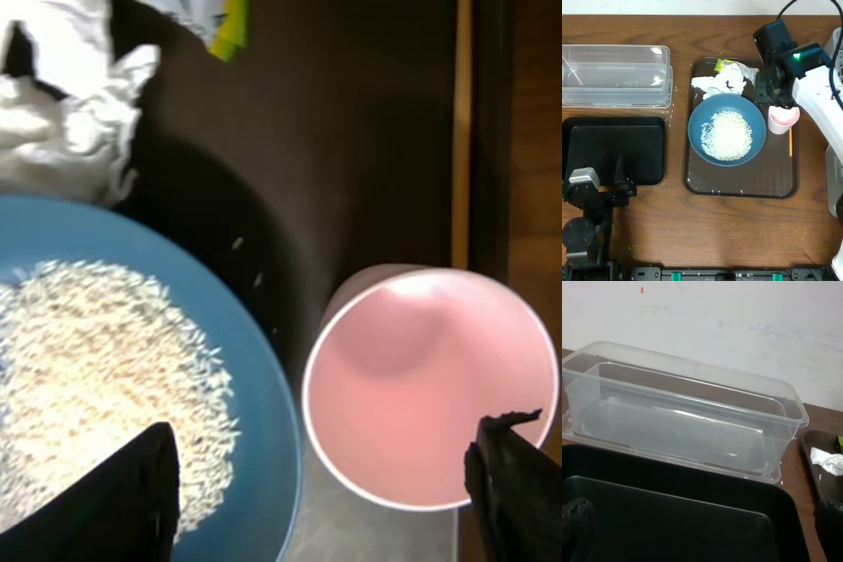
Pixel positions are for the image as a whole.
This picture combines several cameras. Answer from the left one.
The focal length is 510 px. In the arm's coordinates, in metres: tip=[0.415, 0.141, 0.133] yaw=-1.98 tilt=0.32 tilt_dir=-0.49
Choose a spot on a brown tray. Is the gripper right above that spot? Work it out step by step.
Brown tray: pixel (336, 156)
Where the gripper would land: (308, 320)
Offset right in the image ~ 0.012 m
Offset up in the image ~ 0.074 m
Image right, in the arm's axes = (cos(yaw), sin(yaw)) = (cos(-1.98), sin(-1.98)) = (-0.398, -0.917)
Image up, in the arm's axes = (-sin(yaw), cos(yaw)) = (0.917, -0.398)
Move = offset right * image right + offset up * image up = 0.012 * (-0.398, -0.917) + 0.074 * (0.917, -0.398) = (0.063, -0.040) m
Target = tip + move = (0.415, 0.141) + (0.063, -0.040) = (0.478, 0.101) m
Distance to move = sqrt(0.063**2 + (-0.040)**2) = 0.075 m
Lined up (within 0.02 m)? 0.075 >= 0.02, so no
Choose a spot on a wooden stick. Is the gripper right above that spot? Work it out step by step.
Wooden stick: pixel (461, 127)
Where the gripper would land: (308, 320)
Offset right in the image ~ 0.067 m
Offset up in the image ~ 0.088 m
Image right, in the arm's axes = (cos(yaw), sin(yaw)) = (cos(-1.98), sin(-1.98)) = (-0.398, -0.917)
Image up, in the arm's axes = (-sin(yaw), cos(yaw)) = (0.917, -0.398)
Move = offset right * image right + offset up * image up = 0.067 * (-0.398, -0.917) + 0.088 * (0.917, -0.398) = (0.054, -0.096) m
Target = tip + move = (0.415, 0.141) + (0.054, -0.096) = (0.469, 0.045) m
Distance to move = sqrt(0.054**2 + (-0.096)**2) = 0.110 m
Lined up (within 0.02 m)? 0.110 >= 0.02, so no
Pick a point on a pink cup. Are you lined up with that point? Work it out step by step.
Pink cup: pixel (428, 388)
Where the gripper would land: (308, 320)
Offset right in the image ~ 0.050 m
Offset up in the image ~ -0.024 m
Image right, in the arm's axes = (cos(yaw), sin(yaw)) = (cos(-1.98), sin(-1.98)) = (-0.398, -0.917)
Image up, in the arm's axes = (-sin(yaw), cos(yaw)) = (0.917, -0.398)
Move = offset right * image right + offset up * image up = 0.050 * (-0.398, -0.917) + (-0.024) * (0.917, -0.398) = (-0.042, -0.036) m
Target = tip + move = (0.415, 0.141) + (-0.042, -0.036) = (0.373, 0.105) m
Distance to move = sqrt((-0.042)**2 + (-0.036)**2) = 0.055 m
Lined up (within 0.02 m)? 0.055 >= 0.02, so no
